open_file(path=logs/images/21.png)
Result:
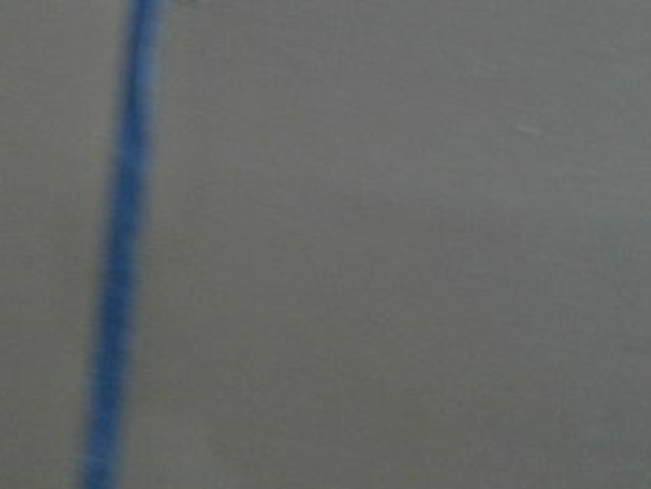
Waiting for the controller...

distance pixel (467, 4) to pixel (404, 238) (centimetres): 6.4
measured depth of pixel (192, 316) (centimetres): 23.4
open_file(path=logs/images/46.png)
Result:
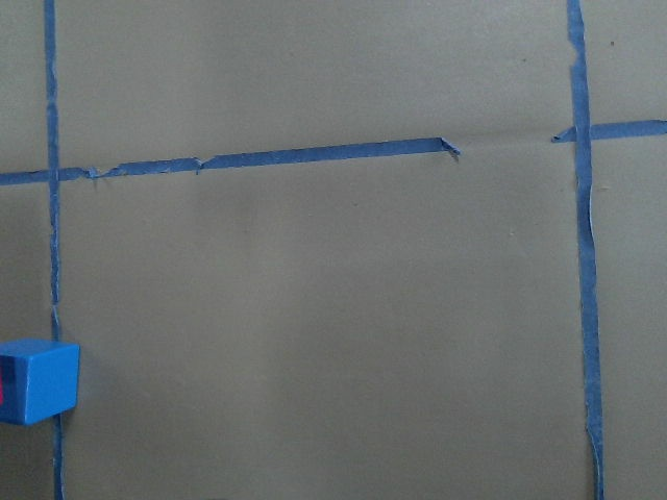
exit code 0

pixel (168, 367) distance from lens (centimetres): 36.6
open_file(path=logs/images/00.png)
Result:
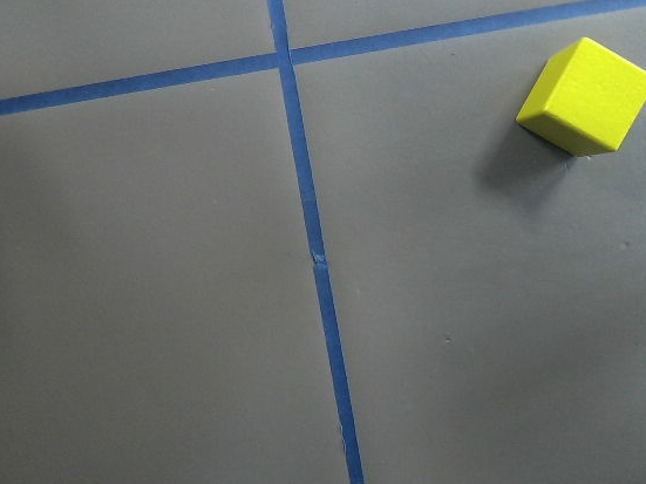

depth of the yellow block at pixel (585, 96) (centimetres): 31.0
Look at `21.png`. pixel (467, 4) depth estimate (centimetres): 22.6
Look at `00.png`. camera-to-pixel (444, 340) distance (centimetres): 37.1
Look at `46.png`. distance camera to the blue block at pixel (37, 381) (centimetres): 33.9
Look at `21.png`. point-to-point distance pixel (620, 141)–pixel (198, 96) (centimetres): 11.3
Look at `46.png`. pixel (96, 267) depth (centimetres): 37.9
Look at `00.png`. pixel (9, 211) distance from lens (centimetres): 36.0
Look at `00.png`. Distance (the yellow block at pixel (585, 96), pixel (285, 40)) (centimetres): 18.6
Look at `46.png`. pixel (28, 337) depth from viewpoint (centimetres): 38.9
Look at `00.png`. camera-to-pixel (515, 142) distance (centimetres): 36.0
